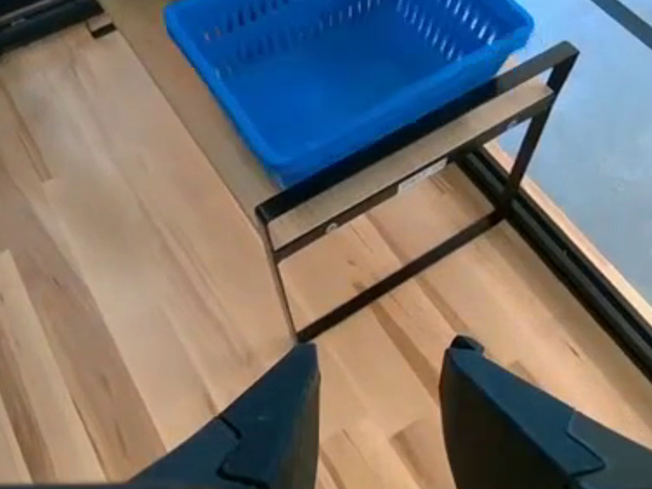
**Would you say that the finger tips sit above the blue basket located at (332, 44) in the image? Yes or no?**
no

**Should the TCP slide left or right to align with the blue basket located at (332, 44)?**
left

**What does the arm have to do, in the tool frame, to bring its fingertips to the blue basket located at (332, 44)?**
left: 1.3 cm / up: 6.5 cm / forward: 29.6 cm

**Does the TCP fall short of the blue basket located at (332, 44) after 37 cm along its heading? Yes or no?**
no

